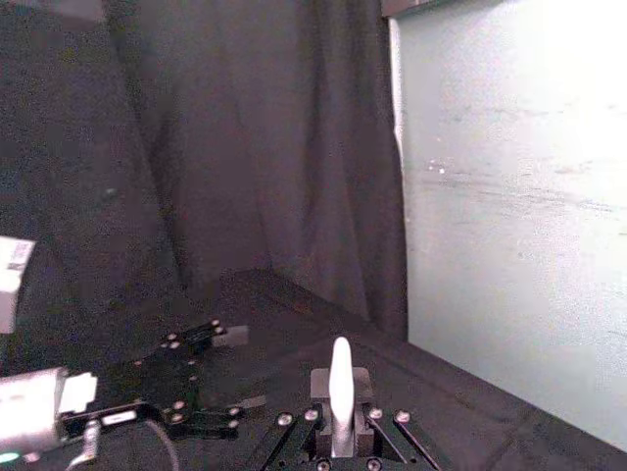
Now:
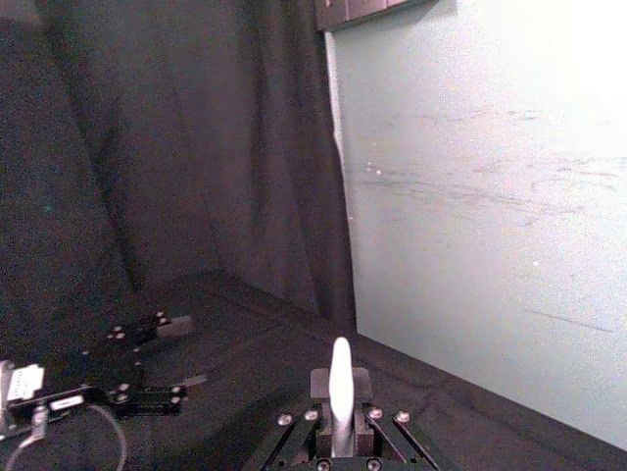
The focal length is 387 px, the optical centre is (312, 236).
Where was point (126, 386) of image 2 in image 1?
[181, 404]
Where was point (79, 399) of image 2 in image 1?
[132, 415]
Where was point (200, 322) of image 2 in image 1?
[250, 324]
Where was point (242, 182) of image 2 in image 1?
[295, 177]
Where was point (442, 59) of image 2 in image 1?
[526, 45]
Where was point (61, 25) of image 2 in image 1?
[122, 14]
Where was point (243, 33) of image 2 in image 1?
[303, 21]
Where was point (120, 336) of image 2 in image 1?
[175, 345]
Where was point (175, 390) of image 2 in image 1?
[233, 411]
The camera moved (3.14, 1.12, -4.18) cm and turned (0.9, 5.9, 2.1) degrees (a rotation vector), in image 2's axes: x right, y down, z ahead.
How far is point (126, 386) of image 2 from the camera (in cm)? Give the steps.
Match in image 1: (181, 404)
Lens distortion: small
With the camera's turn undone = (181, 404) rotated by (-0.9, -5.9, -2.1) degrees = (140, 424)
Shift in y = 424 − 386 = 38 px
Pixels from centre = 424 − 236 = 188 px
Depth = (focal length × move down − pixels from centre × move ahead) / shift = (387 × 1.12 − 188 × (-4.18)) / 38 = (433.44 − (-785.84)) / 38 = 1219.28 / 38 = 32.1 cm
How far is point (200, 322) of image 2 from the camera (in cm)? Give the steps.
Match in image 1: (250, 324)
Lens distortion: small
With the camera's turn undone = (250, 324) rotated by (-0.9, -5.9, -2.1) degrees = (211, 335)
Shift in y = 335 − 322 = 13 px
Pixels from centre = 335 − 236 = 99 px
Depth = (focal length × move down − pixels from centre × move ahead) / shift = (387 × 1.12 − 99 × (-4.18)) / 13 = (433.44 − (-413.82)) / 13 = 847.26 / 13 = 65.2 cm
